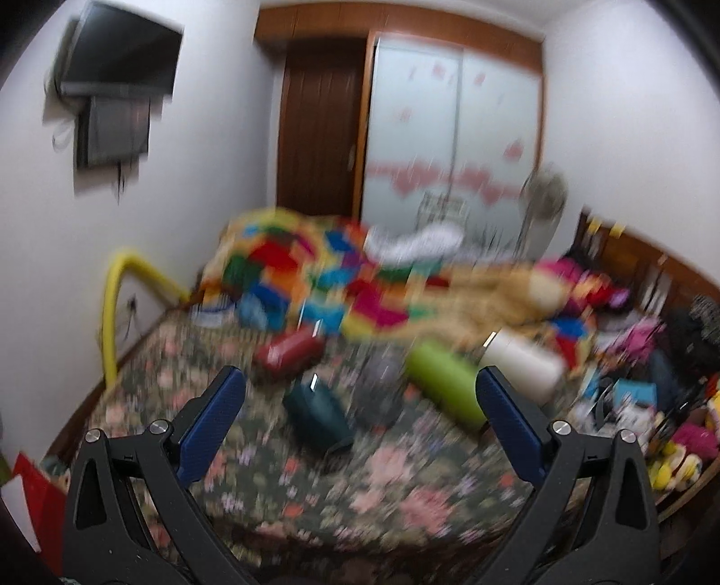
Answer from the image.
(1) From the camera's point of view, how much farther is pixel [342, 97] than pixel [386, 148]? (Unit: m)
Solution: About 0.30 metres further away.
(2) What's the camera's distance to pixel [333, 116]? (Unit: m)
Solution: Pixel [333, 116] sits about 2.39 metres away.
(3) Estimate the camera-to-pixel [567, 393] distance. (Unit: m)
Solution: It's about 0.44 metres away.
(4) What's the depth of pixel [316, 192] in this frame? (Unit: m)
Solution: Its depth is about 2.77 metres.
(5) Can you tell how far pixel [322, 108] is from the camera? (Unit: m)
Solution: The depth is 2.36 metres.
